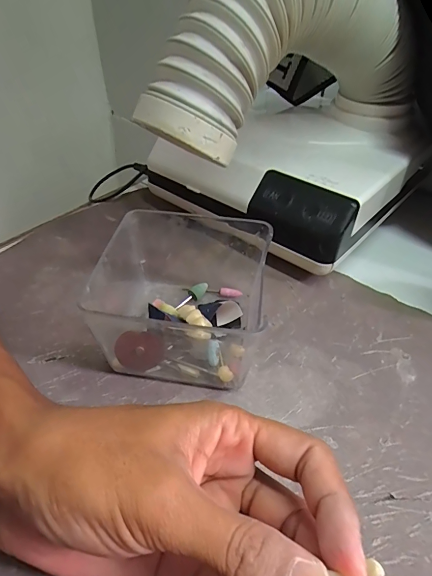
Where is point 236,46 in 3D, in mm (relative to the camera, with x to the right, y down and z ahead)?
(10, -123, 196)

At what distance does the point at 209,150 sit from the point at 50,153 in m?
0.318

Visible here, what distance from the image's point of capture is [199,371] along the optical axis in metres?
0.213

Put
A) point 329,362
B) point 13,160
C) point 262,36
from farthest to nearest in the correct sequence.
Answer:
1. point 13,160
2. point 329,362
3. point 262,36

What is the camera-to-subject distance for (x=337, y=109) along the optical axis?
1.120 ft

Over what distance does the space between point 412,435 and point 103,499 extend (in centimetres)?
17.1

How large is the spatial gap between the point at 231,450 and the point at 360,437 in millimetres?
92

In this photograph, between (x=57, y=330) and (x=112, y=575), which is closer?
(x=112, y=575)

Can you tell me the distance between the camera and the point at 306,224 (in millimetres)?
263

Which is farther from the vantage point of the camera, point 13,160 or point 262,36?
point 13,160

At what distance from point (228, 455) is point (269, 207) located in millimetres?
186

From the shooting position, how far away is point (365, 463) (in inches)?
7.45

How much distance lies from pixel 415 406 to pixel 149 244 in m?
0.193

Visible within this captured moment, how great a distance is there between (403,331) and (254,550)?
19.5 cm

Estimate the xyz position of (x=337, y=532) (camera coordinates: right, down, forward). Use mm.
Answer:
(37, 75, 111)

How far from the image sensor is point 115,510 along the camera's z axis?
0.347ft

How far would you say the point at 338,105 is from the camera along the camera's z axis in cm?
33.7

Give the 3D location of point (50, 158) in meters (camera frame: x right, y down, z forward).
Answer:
(-0.205, -0.159, 0.446)

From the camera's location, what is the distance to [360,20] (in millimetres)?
242

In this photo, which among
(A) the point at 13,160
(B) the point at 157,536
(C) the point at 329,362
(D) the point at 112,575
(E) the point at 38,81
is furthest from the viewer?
(A) the point at 13,160

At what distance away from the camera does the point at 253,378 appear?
8.78 inches

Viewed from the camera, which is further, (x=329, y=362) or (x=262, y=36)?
(x=329, y=362)

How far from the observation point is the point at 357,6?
23.3cm
